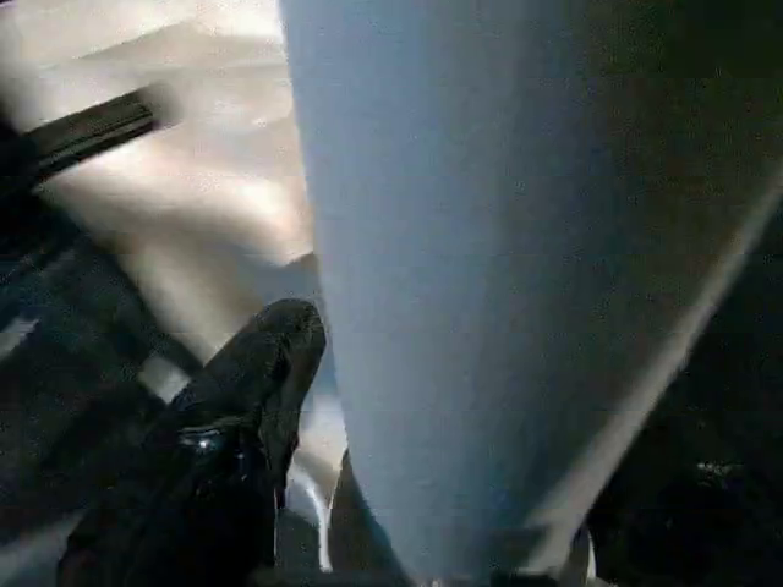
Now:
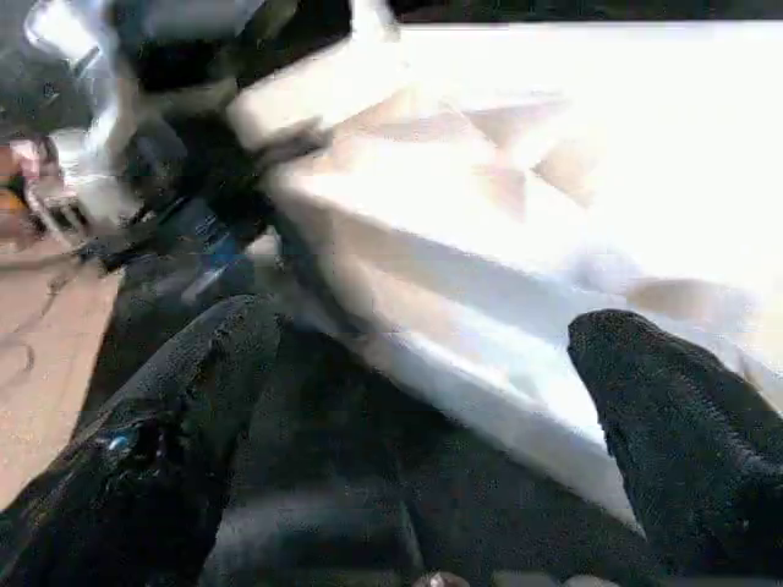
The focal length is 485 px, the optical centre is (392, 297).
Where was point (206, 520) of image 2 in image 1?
on the gripper
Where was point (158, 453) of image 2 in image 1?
on the gripper
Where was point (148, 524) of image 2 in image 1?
on the gripper
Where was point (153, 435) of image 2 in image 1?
on the gripper
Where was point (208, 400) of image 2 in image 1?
on the gripper
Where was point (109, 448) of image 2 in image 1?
on the gripper
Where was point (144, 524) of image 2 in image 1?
on the gripper
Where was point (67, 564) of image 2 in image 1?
on the gripper
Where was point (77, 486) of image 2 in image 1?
on the gripper
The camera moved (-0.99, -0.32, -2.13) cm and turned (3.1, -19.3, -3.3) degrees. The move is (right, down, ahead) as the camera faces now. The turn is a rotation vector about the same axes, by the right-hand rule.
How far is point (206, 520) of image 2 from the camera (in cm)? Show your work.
Match in image 1: it moves with the camera, so can't triangulate
Estimated depth ≈ 7.0 cm
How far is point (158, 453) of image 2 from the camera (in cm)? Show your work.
Match in image 1: it moves with the camera, so can't triangulate
Estimated depth ≈ 6.2 cm
